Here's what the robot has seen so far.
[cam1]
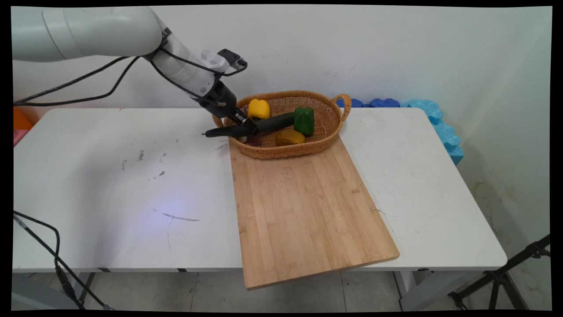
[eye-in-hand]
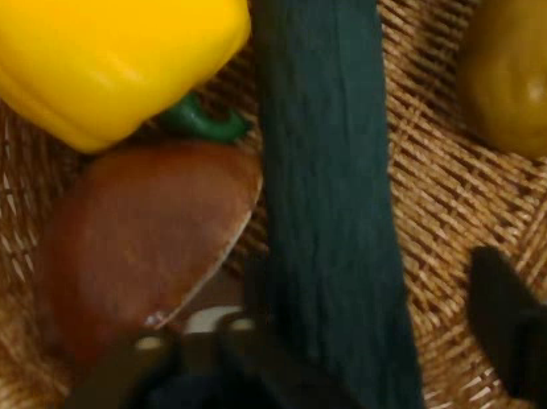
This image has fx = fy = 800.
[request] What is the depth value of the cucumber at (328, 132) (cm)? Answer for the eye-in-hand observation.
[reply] about 21.9 centimeters
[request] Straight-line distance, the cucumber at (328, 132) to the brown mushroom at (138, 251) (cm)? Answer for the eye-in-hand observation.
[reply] about 6.1 centimeters
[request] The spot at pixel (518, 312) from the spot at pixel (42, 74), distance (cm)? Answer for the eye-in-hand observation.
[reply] about 13.3 centimeters
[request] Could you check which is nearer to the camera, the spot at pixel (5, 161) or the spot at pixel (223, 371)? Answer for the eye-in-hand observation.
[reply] the spot at pixel (223, 371)
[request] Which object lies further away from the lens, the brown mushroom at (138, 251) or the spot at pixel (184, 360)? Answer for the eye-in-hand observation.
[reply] the brown mushroom at (138, 251)
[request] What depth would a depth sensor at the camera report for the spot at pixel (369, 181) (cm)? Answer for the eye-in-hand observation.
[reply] about 21.4 centimeters
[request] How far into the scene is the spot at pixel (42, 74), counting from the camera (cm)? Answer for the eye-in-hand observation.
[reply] about 21.0 centimeters
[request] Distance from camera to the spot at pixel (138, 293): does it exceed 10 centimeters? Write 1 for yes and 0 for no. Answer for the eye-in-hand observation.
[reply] 1
